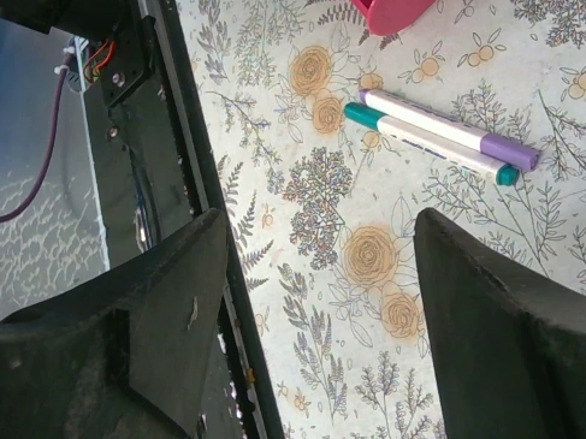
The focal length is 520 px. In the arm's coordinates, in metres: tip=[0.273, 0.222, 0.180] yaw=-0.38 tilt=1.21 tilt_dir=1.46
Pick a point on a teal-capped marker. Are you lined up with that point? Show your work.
Teal-capped marker: pixel (465, 156)
Going straight down, the gripper lands at: (507, 251)
Error right in the image: about -0.016 m
Error up in the image: about 0.054 m
Image right, in the arm's axes = (cos(yaw), sin(yaw)) = (cos(-0.38), sin(-0.38)) = (0.929, -0.371)
Image up, in the arm's axes = (-sin(yaw), cos(yaw)) = (0.371, 0.929)
Move = error right * image right + error up * image up = -0.016 * (0.929, -0.371) + 0.054 * (0.371, 0.929) = (0.005, 0.056) m
Target = tip + move = (0.273, 0.222) + (0.005, 0.056) = (0.278, 0.278) m
Distance to move = sqrt(0.005^2 + 0.056^2) = 0.056 m
Lined up (within 0.02 m)? 0.056 >= 0.02, so no
